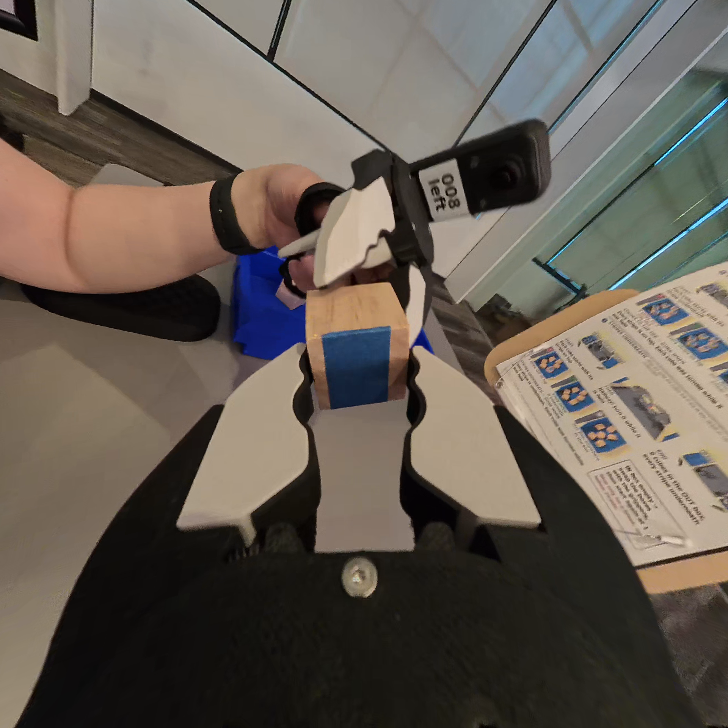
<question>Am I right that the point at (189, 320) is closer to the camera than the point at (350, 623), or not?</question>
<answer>no</answer>
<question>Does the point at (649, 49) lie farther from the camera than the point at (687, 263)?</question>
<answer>no</answer>
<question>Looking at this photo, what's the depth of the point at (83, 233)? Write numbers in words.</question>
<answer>twenty-seven centimetres</answer>
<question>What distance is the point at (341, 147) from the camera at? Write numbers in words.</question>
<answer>two hundred fifty centimetres</answer>
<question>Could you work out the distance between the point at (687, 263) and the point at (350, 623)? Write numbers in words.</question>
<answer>six hundred seventy-eight centimetres</answer>
